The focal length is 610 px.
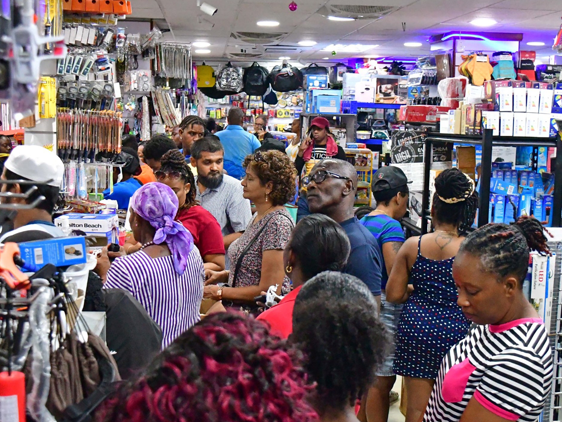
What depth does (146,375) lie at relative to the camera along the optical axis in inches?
35.2

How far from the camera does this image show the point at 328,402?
1334 millimetres

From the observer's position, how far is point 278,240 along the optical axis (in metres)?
2.85

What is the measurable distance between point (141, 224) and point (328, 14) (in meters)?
7.49

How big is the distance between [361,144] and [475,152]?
4089 mm

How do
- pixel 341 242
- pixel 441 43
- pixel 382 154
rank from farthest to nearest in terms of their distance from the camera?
pixel 441 43 > pixel 382 154 > pixel 341 242

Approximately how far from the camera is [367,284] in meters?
2.75

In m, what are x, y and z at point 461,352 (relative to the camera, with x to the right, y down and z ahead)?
(0.57, 0.45, 1.94)

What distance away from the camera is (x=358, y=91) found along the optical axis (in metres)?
9.46

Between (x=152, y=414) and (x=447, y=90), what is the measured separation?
512 cm

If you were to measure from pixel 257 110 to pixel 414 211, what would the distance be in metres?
14.0

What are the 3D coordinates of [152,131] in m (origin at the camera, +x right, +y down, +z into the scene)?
(-2.00, -1.24, 9.43)

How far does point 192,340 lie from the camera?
36.2 inches

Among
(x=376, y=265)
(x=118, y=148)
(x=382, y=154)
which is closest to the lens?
(x=376, y=265)

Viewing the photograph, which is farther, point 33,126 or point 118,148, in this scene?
point 118,148

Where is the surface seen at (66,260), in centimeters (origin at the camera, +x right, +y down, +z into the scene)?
(-46, 10, 129)

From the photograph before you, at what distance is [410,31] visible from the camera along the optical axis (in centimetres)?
1141

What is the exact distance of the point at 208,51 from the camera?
15.5m

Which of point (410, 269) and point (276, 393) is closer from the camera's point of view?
point (276, 393)

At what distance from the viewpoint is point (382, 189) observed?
144 inches

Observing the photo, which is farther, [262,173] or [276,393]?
[262,173]

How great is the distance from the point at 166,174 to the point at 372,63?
33.0 ft

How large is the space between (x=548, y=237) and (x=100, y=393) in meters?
2.38
